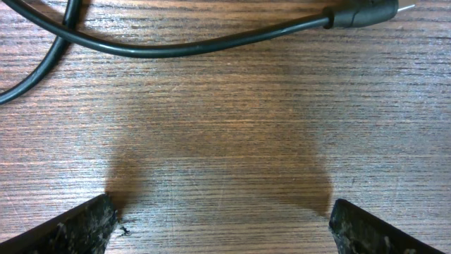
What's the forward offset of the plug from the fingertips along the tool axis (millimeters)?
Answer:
6 mm
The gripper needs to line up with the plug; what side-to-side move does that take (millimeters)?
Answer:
41 mm to the right
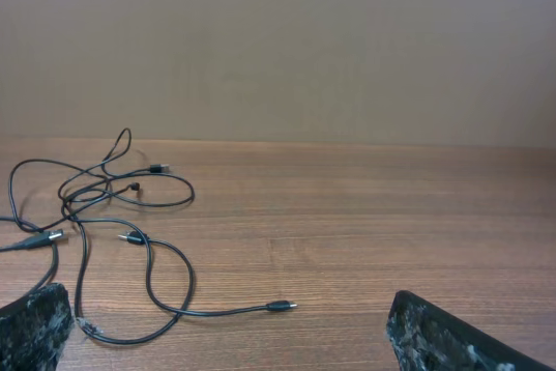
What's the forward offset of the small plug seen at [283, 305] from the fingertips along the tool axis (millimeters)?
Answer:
149 mm
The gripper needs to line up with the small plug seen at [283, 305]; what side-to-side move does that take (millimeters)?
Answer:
43 mm to the right
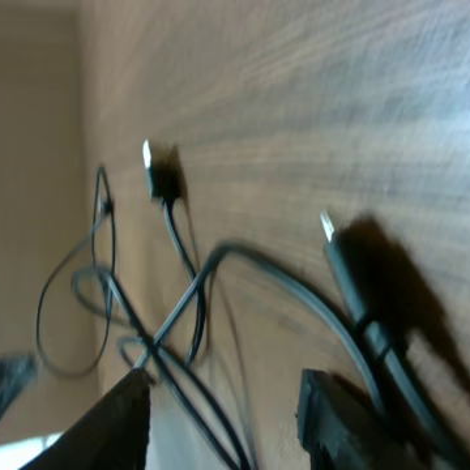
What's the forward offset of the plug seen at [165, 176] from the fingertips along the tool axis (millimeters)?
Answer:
110 mm
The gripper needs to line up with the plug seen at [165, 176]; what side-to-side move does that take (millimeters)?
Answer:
31 mm to the left
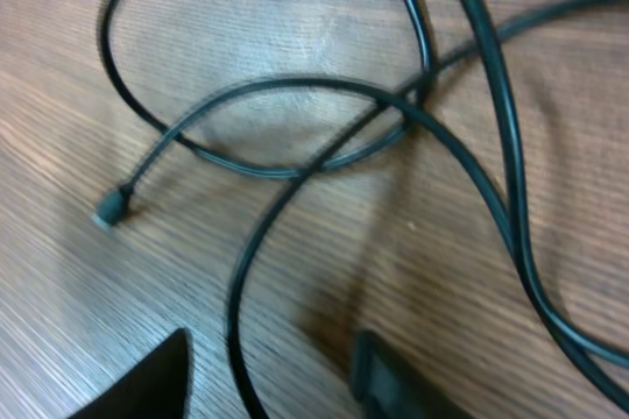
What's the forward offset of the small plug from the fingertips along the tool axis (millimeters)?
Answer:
61 mm
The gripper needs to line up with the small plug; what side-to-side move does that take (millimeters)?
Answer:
65 mm to the left
